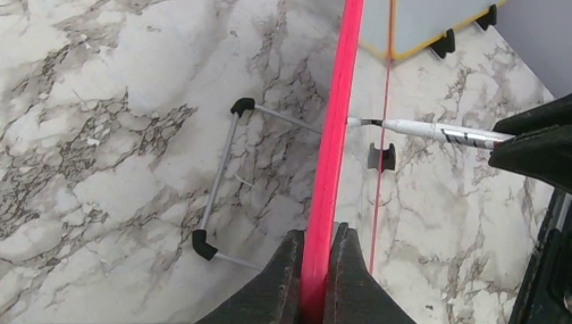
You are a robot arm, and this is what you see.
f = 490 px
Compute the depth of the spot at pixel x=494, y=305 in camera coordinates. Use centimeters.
Depth: 50.3 centimeters.
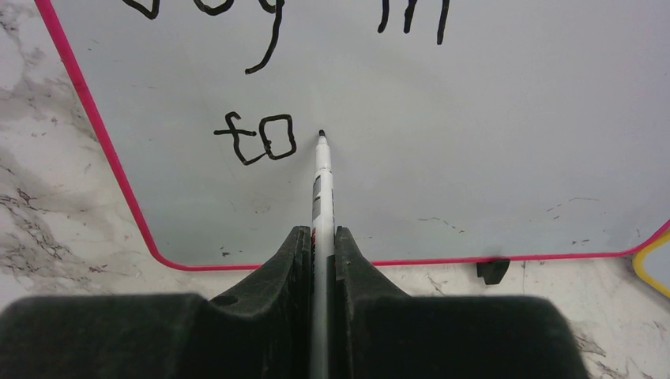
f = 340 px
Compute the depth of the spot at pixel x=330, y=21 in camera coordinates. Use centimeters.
Depth: 15.5 centimeters.
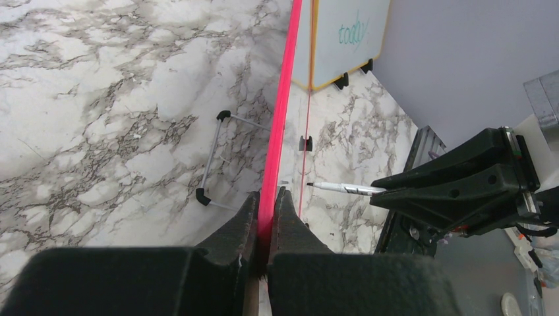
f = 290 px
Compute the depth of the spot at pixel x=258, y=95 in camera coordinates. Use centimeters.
Depth: 50.7 centimeters.
